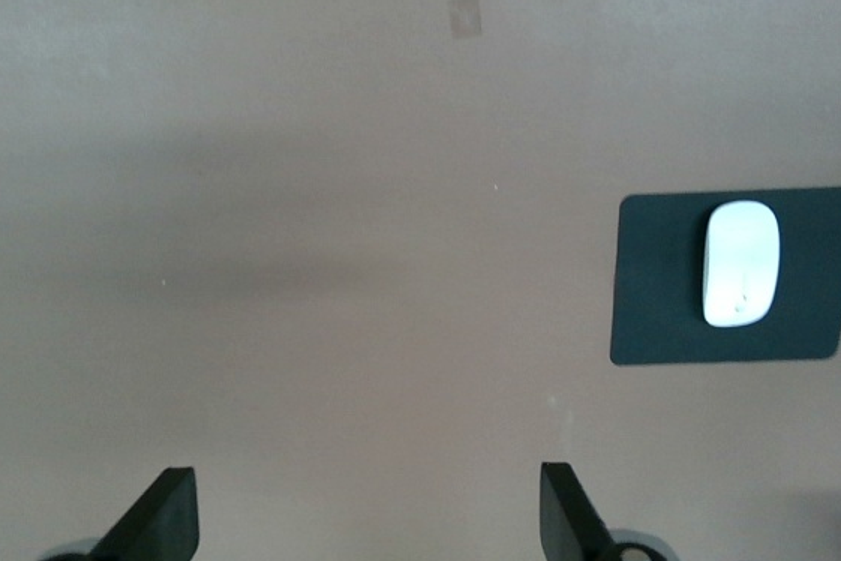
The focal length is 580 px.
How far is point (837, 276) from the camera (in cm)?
50.4
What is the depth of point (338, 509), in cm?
59.7
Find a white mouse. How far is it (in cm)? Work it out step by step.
Position in the image: (741, 260)
Opposite edges: (705, 264), (778, 264)
Size in the image = 778 - 705 = 73 px
Real size ≈ 6.0 cm
Distance = focal length × real size / size in the image = 580 × 6.0 / 73 = 47.7 cm
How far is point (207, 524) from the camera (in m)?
0.608
